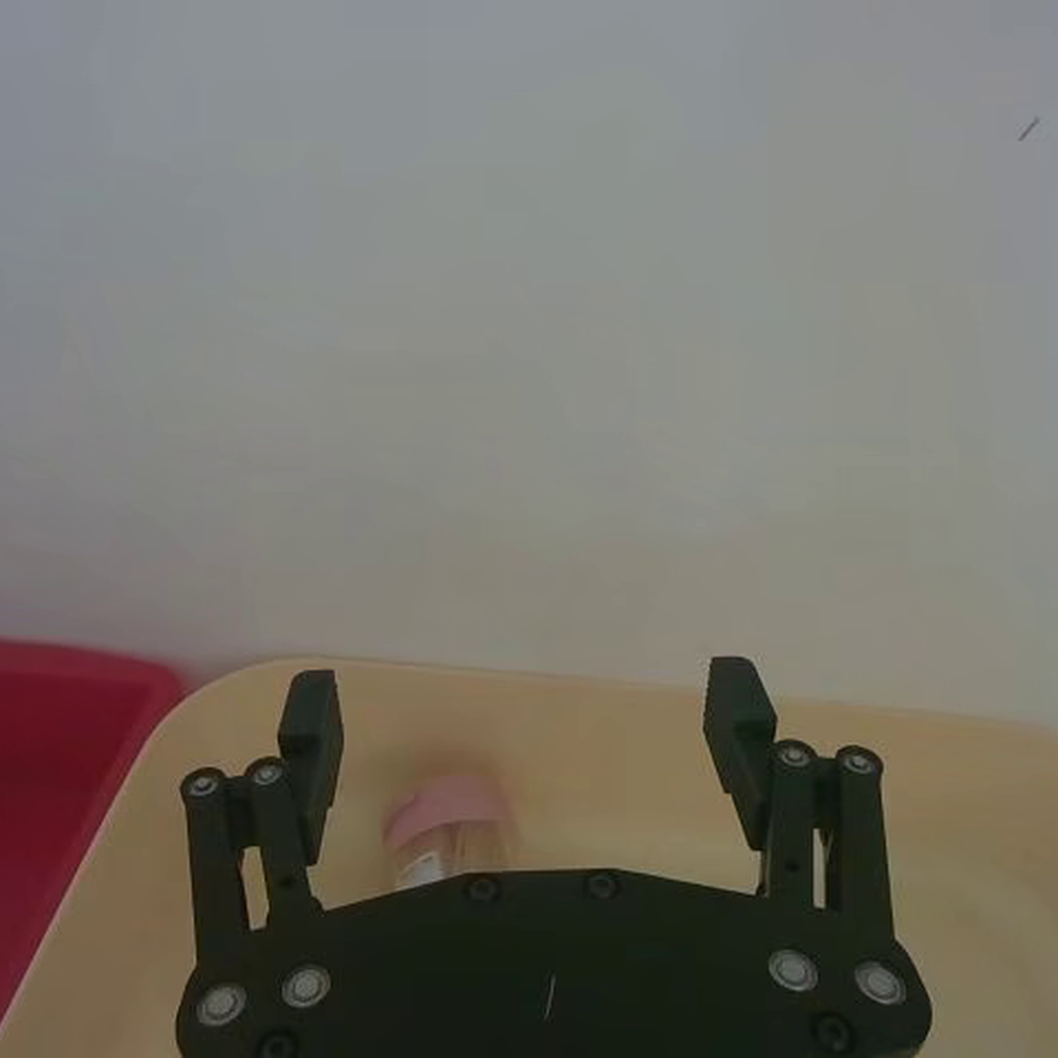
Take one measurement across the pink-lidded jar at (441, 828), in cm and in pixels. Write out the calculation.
Real size ≈ 4.8 cm
Edges: (384, 840), (507, 816)
Size in the image = √((507 - 384)² + (840 - 816)²) = 125 px
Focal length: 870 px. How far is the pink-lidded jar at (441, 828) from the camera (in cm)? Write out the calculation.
Distance = focal length · real size / size in the image = 870 · 4.8 / 125 = 33.4 cm
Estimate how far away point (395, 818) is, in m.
0.336
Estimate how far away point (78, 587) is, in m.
0.320
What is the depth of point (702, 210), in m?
0.226
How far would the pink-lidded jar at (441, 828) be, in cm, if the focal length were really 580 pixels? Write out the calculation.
Distance = focal length · real size / size in the image = 580 · 4.8 / 125 = 22.3 cm
